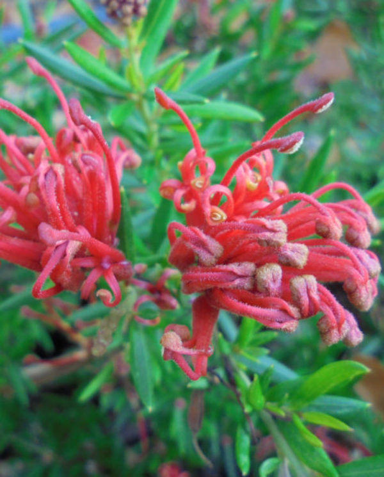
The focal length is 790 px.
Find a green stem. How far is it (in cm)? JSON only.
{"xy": [141, 89], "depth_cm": 16.5}
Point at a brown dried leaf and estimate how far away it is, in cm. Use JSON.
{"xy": [328, 57], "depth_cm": 30.2}
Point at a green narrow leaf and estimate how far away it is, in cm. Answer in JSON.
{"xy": [67, 70], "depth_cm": 16.1}
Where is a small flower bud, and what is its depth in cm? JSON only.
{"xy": [269, 279], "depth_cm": 12.3}
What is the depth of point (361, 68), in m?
0.238
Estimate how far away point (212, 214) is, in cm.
13.0
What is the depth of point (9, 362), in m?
0.213
